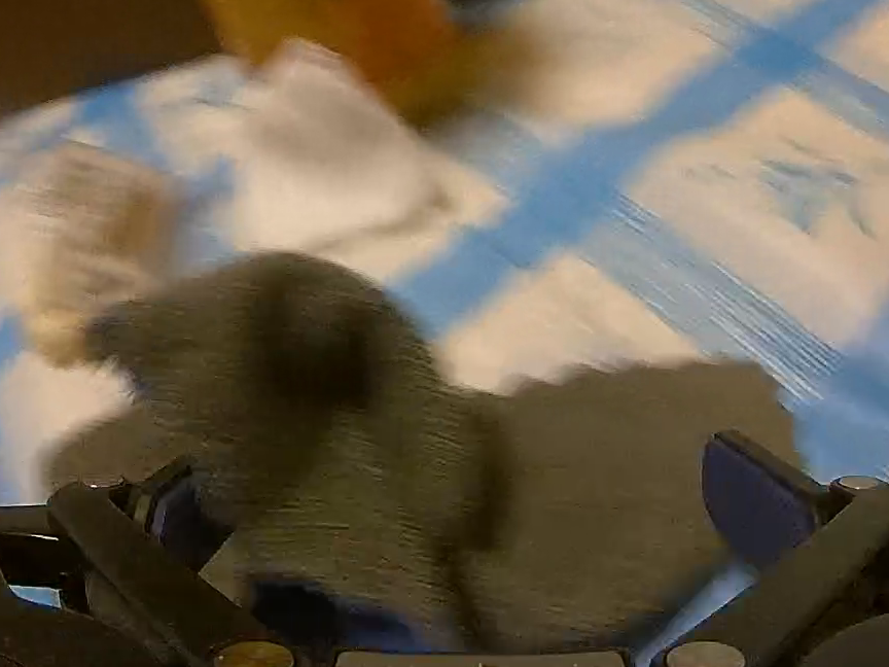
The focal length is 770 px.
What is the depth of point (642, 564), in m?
0.146
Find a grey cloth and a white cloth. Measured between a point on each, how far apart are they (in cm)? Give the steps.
Grey cloth: pixel (545, 516), depth ≈ 16.5 cm
White cloth: pixel (328, 168), depth ≈ 26.2 cm
Offset in the image plane ≈ 11.1 cm
Depth offset = 26.2 - 16.5 = 9.7 cm
Straight-line distance = √(offset in the image plane² + depth offset²) = √(11.1² + 9.7²) = 14.7 cm
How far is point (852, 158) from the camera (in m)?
0.229
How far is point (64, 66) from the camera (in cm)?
35.1
